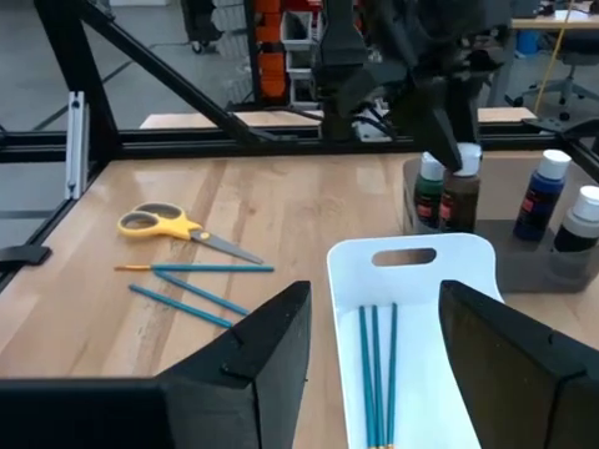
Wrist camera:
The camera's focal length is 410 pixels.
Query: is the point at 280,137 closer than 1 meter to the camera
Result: yes
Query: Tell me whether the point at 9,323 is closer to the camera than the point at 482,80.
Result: no
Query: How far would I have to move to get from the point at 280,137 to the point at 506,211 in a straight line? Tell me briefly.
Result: Best guess: 0.350 meters.
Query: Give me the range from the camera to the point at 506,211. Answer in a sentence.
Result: The camera is 0.473 meters from the point at 506,211.
